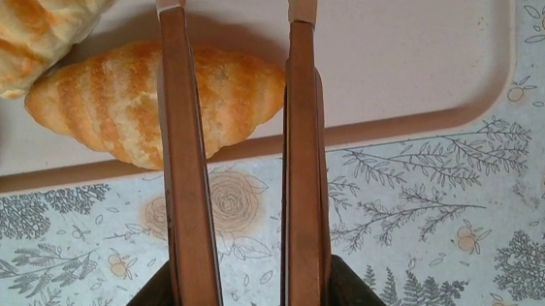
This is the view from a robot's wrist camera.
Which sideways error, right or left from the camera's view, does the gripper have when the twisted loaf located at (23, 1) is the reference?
right

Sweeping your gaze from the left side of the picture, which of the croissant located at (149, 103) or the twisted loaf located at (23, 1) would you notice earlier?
the twisted loaf

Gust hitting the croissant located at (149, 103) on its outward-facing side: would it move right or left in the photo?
right

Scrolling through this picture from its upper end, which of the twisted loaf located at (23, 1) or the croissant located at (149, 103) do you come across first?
the twisted loaf

